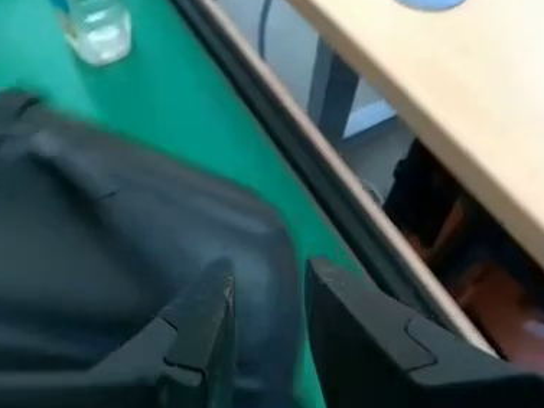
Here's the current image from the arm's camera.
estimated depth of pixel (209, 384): 0.066 meters
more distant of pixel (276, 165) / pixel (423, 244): pixel (423, 244)
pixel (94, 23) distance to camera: 0.356 meters
